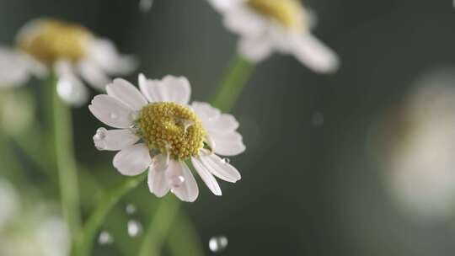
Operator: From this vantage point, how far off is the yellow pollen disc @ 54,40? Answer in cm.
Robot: 12.6 cm
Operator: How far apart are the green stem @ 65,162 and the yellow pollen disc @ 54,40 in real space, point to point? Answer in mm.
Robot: 17 mm
